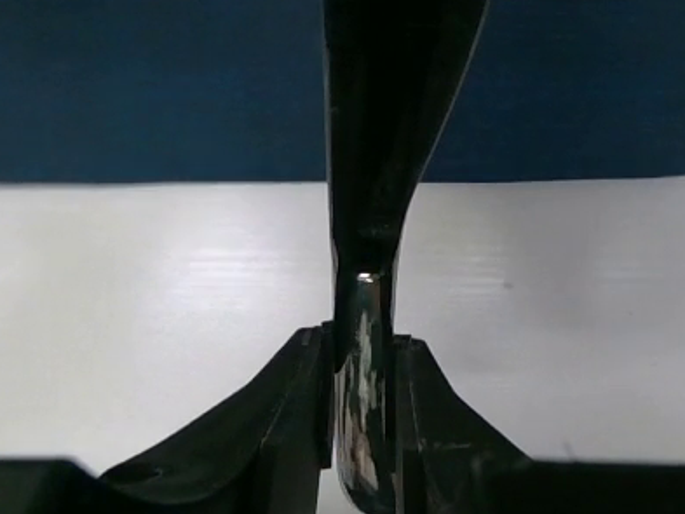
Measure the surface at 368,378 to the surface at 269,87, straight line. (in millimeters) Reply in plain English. Around 143 millimetres.
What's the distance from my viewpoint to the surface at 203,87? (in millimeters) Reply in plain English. Looks like 232 millimetres.
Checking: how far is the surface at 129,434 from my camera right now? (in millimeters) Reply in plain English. The surface at 129,434 sits about 292 millimetres away.
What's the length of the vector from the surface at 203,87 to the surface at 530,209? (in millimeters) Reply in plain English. 124 millimetres
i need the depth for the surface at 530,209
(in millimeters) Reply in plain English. Somewhere near 252 millimetres.
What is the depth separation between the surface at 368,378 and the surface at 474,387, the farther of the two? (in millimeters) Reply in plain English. About 171 millimetres further away.
